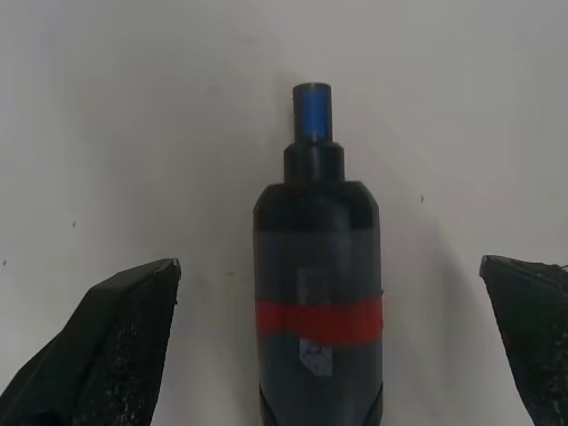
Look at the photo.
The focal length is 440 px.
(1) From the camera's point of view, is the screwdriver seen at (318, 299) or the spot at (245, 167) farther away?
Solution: The spot at (245, 167).
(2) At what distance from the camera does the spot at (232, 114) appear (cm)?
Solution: 12.9 cm.
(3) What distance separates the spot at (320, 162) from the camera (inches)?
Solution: 4.3 in.
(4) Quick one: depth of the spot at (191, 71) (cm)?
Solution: 13.0 cm.
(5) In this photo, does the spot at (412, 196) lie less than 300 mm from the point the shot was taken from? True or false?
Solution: True.
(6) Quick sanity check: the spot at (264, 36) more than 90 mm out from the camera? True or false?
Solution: True.
